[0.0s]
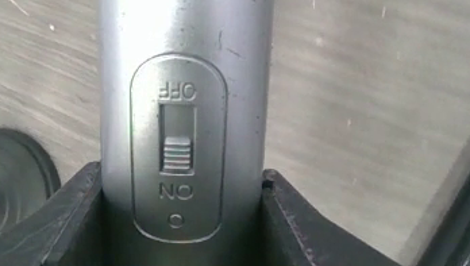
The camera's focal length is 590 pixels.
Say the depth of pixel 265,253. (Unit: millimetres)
approx. 113 millimeters
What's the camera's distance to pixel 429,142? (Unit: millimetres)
approx. 347 millimeters
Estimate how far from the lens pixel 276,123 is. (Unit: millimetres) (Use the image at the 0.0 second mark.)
approx. 372 millimeters
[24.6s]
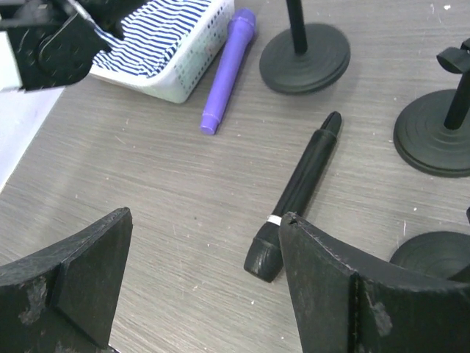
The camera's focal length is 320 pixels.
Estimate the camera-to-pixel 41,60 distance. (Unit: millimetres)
approx. 251 millimeters
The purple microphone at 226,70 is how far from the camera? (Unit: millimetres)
approx. 515 millimeters
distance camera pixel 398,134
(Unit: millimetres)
approx. 394 millimeters
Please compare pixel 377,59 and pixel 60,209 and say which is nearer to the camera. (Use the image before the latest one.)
pixel 60,209
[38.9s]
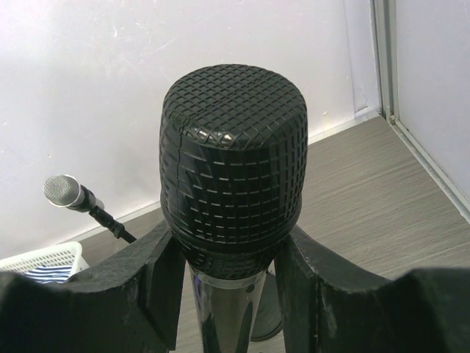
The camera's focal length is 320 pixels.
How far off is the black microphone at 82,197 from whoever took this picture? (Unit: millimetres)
approx. 515 millimeters
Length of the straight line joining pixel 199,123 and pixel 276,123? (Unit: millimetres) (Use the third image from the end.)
approx. 269 millimeters
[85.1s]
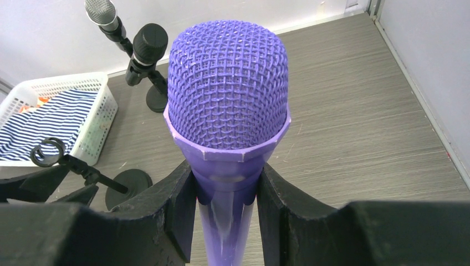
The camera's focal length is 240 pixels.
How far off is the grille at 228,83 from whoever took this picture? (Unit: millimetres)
approx. 74 millimeters
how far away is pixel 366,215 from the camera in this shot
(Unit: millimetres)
approx. 33 millimeters
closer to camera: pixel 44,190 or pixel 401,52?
pixel 44,190
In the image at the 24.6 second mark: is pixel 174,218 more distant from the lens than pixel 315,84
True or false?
true
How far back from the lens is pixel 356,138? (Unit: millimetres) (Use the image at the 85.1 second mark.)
approx. 472 millimeters
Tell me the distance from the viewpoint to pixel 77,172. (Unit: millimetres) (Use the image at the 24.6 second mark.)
approx. 578 millimeters
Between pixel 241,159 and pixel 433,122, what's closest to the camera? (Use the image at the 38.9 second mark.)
pixel 241,159
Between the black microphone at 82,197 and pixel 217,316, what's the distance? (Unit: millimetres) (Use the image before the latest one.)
approx. 450 millimeters
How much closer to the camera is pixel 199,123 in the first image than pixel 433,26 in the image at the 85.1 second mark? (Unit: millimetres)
338 millimeters
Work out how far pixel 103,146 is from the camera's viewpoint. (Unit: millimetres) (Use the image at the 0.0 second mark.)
approx. 115 millimeters
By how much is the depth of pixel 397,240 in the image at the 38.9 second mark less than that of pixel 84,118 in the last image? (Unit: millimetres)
104 millimeters
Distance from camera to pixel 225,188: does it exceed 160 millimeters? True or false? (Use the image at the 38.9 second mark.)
false
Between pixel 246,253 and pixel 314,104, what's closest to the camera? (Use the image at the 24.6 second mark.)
pixel 246,253
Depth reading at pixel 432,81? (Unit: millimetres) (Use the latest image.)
approx. 459 millimeters
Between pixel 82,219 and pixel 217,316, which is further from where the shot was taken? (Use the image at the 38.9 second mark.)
pixel 82,219
